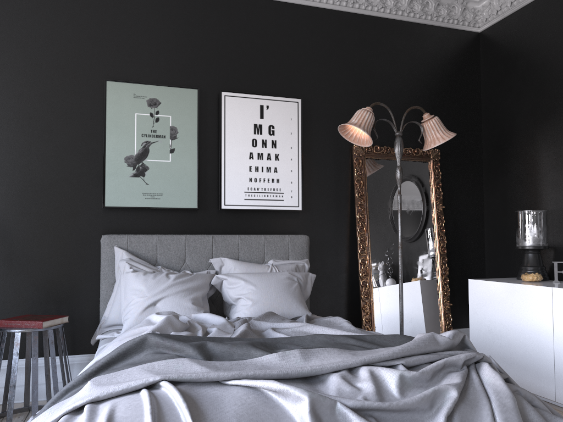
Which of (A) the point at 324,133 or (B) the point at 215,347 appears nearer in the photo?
(B) the point at 215,347

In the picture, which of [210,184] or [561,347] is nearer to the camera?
[561,347]

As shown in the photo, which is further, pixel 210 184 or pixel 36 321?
pixel 210 184

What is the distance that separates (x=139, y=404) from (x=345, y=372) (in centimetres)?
82

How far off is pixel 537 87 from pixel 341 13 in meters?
2.00

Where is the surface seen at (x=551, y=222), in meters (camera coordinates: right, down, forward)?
(2.45, 0.02, 4.42)

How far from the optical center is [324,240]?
4.66 meters

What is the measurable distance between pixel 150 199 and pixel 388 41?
2886 millimetres

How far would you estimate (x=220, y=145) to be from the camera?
4.33 m

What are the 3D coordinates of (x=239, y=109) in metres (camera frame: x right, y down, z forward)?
(-0.38, -1.01, 4.40)

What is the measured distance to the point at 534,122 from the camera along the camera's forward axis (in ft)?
15.2

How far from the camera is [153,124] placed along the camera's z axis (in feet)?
13.7

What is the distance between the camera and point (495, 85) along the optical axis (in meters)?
5.12

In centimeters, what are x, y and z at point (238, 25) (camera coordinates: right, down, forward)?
(-40, -180, 449)

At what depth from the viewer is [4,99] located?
3.86 meters

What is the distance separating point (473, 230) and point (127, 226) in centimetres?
351

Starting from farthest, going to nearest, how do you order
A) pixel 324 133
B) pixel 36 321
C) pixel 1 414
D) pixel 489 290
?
pixel 324 133 > pixel 489 290 > pixel 1 414 > pixel 36 321

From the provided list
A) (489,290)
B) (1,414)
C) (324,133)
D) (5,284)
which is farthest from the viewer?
(324,133)

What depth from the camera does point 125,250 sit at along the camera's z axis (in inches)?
152

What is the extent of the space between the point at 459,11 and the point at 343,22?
1.36m

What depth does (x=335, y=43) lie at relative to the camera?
15.7ft

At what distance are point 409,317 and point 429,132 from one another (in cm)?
177

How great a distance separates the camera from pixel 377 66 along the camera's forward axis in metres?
4.93
